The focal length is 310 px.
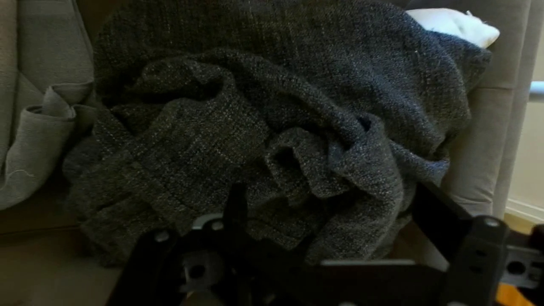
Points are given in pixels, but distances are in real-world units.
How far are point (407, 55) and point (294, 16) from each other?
0.436ft

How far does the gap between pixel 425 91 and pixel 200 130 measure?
0.812ft

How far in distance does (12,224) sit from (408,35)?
516mm

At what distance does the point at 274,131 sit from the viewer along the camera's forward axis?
0.294m

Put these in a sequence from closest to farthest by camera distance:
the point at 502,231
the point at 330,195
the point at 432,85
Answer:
the point at 502,231, the point at 330,195, the point at 432,85

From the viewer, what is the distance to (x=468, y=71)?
0.359 m

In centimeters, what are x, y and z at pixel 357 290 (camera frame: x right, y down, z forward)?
(2.1, 3.5, 8.0)

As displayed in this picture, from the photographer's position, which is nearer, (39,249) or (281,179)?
(281,179)

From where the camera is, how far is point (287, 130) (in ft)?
0.935

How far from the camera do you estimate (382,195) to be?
0.271 meters

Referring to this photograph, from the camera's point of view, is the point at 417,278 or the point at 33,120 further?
the point at 33,120

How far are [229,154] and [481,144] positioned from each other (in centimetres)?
34.2

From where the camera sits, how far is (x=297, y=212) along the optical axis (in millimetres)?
310

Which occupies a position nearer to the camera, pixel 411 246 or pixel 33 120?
pixel 33 120

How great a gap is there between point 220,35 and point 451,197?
380 millimetres

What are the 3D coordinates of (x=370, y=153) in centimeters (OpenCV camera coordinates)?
(8.0, -0.1, 26.0)

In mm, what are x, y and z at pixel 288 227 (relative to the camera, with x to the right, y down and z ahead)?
(14, 73, 312)

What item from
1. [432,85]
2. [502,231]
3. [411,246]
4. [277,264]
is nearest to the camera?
[277,264]

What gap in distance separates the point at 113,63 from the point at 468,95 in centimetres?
45.0

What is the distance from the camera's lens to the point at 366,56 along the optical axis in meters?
0.346

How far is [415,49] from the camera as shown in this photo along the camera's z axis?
1.100 feet

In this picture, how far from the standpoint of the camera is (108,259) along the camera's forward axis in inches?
14.67

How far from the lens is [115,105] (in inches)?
14.28
